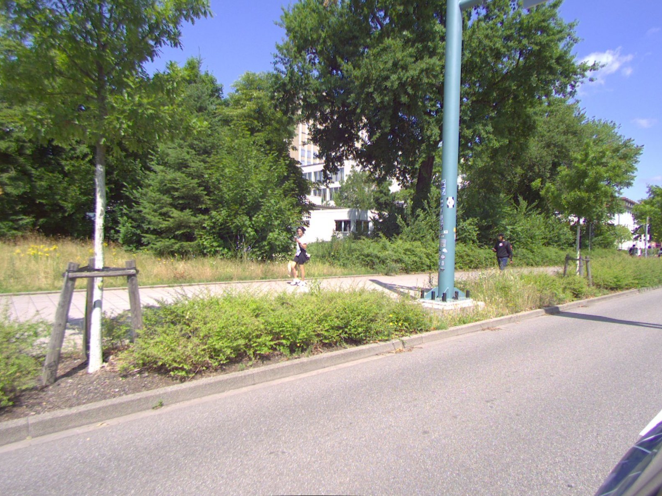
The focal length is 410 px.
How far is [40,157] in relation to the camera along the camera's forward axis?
63.0ft

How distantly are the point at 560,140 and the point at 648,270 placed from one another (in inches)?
594

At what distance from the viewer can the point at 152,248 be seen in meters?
15.2

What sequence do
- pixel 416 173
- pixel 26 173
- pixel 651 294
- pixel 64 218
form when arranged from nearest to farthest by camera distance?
pixel 651 294, pixel 26 173, pixel 64 218, pixel 416 173

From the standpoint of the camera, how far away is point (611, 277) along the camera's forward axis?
13.5m

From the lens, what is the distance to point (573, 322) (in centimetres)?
825

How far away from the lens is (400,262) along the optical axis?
53.3 ft

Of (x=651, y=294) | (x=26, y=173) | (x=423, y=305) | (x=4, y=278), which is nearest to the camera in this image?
(x=423, y=305)

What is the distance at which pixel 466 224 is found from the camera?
19.5 metres

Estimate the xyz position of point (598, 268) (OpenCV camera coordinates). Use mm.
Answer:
(9051, 671, 14248)

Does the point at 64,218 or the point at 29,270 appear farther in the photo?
the point at 64,218

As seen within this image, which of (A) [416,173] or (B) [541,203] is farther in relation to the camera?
(B) [541,203]

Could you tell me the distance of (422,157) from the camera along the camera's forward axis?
1900 centimetres

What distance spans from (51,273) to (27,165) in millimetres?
10957

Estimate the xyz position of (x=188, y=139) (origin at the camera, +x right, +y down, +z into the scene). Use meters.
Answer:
(-1.68, -1.22, 4.75)

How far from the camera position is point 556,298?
1010cm

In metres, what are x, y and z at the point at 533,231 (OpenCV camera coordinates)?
(12.21, -0.98, 25.29)

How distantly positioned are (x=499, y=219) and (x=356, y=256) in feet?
29.9

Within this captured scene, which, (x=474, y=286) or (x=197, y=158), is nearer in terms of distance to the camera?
(x=474, y=286)

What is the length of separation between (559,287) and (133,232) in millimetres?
16560

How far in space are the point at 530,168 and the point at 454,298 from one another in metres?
23.7

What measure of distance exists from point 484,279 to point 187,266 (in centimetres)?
813

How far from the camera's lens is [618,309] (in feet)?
33.3
